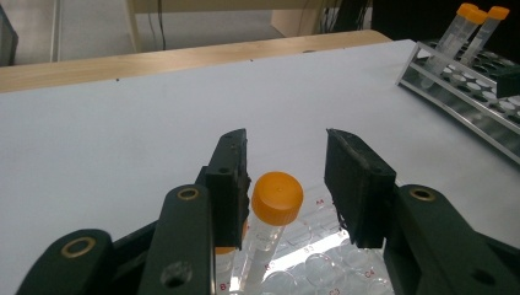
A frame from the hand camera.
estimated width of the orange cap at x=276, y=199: 19 millimeters.
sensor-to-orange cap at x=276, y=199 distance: 107 millimeters.
